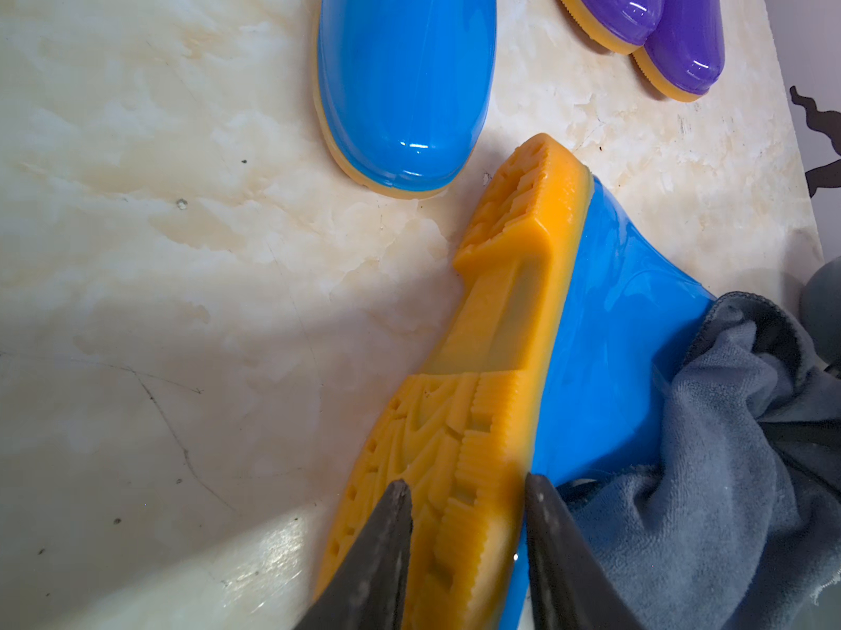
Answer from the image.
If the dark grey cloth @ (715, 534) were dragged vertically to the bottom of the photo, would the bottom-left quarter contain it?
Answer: no
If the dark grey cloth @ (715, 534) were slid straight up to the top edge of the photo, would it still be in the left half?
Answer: no
